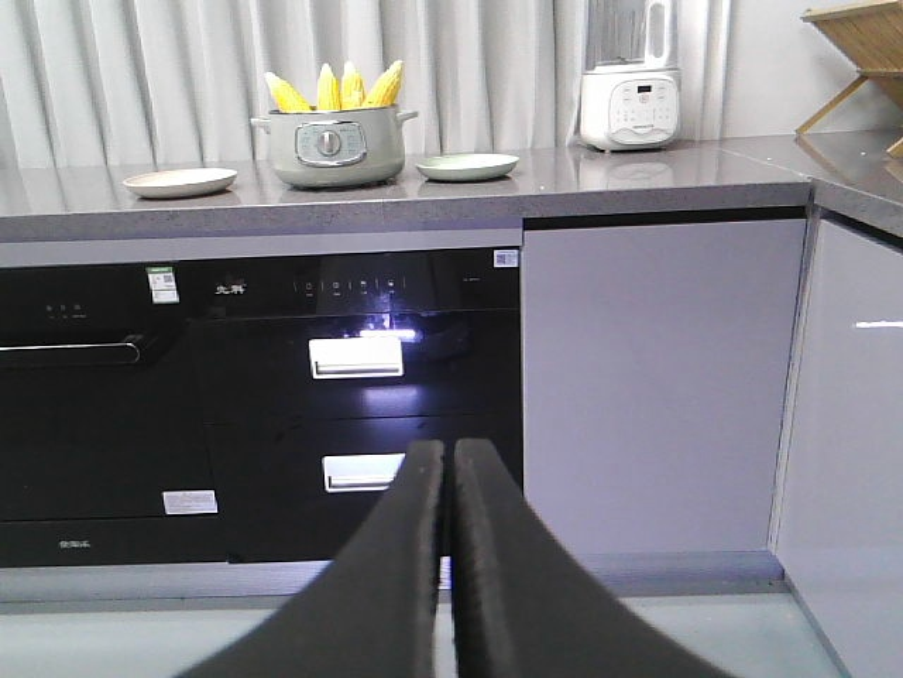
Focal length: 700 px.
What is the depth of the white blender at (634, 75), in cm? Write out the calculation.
Real size ≈ 20.0 cm
Endpoints: (583, 75), (679, 75)
Size in pixels = 679 - 583 = 96 px
Distance = focal length · real size / size in pixels = 700 · 20.0 / 96 = 145.8 cm
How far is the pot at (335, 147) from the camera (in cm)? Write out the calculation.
Real size ≈ 23.7 cm
Endpoints: (270, 151), (402, 143)
Size in pixels = √((402 - 270)² + (151 - 143)²) = 132 px
Distance = focal length · real size / size in pixels = 700 · 23.7 / 132 = 125.7 cm
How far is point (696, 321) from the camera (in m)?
1.21
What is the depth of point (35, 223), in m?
1.16
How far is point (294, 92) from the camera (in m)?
1.30
